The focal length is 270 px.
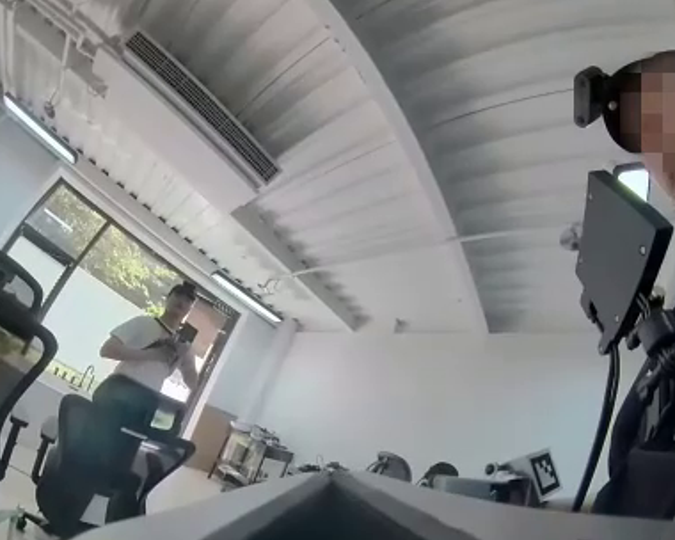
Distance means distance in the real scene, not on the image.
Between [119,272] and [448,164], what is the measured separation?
5.751 meters

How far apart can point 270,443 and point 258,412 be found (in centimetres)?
161.4

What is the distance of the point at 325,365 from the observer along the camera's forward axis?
5320 mm

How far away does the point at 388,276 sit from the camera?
4.024 metres

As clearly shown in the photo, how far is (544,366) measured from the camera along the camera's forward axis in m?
3.103

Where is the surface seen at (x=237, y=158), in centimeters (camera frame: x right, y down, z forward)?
(-97.4, -112.3, 259.0)

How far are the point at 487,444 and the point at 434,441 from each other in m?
0.764

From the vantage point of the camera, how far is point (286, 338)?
644.0 cm

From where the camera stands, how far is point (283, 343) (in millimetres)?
6357

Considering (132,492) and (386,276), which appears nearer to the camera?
(132,492)

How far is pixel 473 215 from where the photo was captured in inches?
107.08

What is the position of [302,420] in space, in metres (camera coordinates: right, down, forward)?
(-0.690, 2.885, 4.645)

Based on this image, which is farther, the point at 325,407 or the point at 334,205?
the point at 325,407

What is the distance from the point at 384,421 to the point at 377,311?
6.581ft

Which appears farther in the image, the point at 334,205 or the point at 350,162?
the point at 334,205

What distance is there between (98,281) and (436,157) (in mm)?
5789

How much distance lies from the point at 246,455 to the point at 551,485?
563.2 centimetres

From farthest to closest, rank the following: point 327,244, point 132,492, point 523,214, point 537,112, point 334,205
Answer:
1. point 327,244
2. point 334,205
3. point 523,214
4. point 537,112
5. point 132,492

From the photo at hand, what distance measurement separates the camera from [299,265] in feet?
14.622

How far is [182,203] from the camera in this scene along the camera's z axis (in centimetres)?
423.9

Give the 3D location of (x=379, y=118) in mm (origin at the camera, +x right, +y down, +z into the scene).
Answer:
(352, -1334, 2282)

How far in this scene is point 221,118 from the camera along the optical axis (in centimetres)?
236.2

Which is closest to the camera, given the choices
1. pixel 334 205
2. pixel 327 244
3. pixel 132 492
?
pixel 132 492
